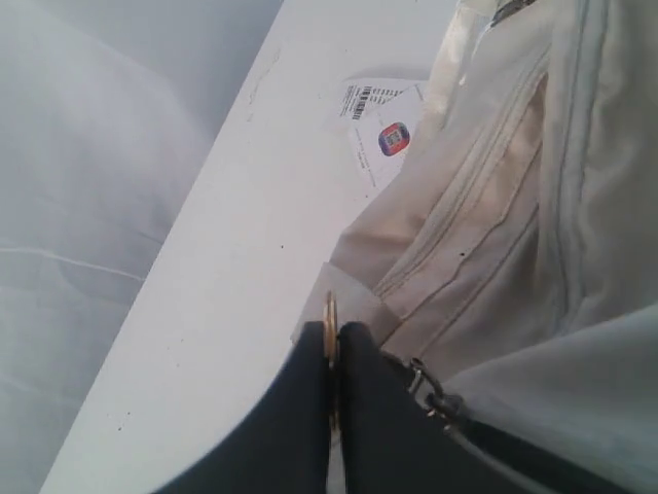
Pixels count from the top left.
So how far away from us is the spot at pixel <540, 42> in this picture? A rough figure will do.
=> I'd estimate 9 inches.
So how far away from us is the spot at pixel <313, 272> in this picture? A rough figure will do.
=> I'd estimate 16 inches.
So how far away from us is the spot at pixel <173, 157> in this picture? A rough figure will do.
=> I'd estimate 24 inches.
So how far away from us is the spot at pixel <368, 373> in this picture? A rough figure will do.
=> I'd estimate 4 inches.
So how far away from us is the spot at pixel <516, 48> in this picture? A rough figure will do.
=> I'd estimate 10 inches.
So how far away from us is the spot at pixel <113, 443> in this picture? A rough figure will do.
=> I'd estimate 18 inches.
